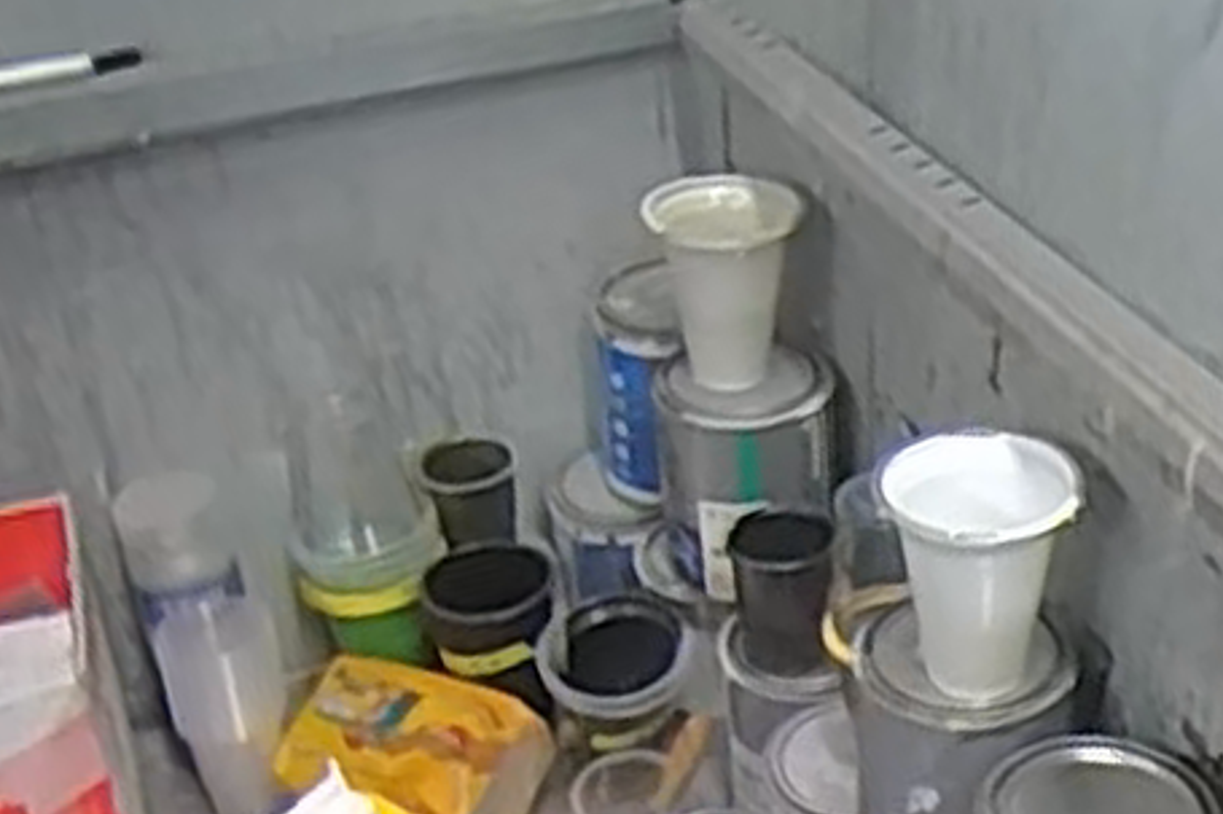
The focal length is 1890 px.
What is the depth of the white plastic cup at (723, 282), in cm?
113.1
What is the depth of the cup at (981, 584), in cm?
88.2
